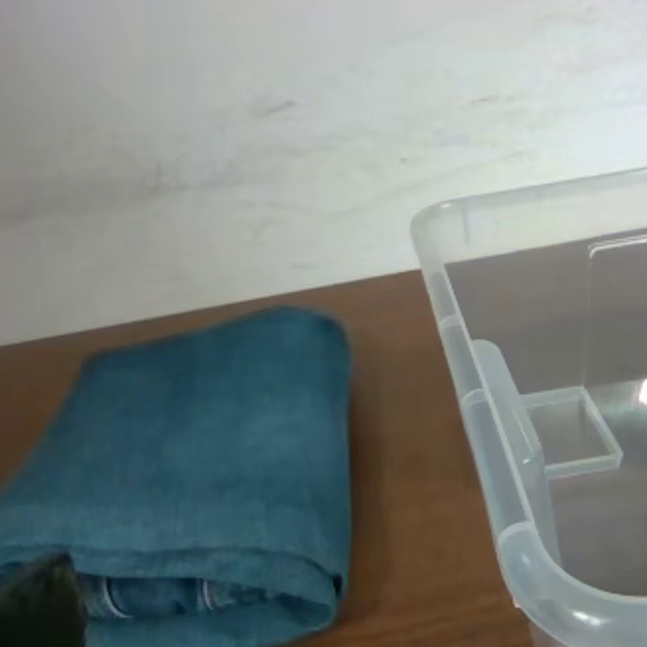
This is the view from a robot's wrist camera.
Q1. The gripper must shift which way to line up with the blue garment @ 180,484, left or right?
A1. left

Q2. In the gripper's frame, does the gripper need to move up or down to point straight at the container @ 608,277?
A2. down

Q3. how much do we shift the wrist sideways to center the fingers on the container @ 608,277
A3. right 123 millimeters

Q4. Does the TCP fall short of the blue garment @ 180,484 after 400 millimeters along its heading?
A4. no

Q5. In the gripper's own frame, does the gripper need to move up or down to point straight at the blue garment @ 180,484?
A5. down

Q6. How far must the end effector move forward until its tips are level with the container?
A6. 285 millimeters

